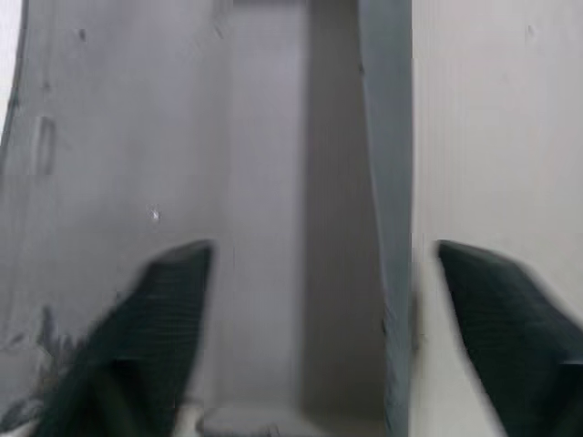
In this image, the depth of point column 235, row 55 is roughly 12.9 cm.
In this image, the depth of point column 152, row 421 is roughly 6.4 cm.
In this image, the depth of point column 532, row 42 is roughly 11.4 cm.
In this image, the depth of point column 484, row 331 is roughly 7.7 cm.
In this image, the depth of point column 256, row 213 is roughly 12.0 cm.
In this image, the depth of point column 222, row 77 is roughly 12.9 cm.
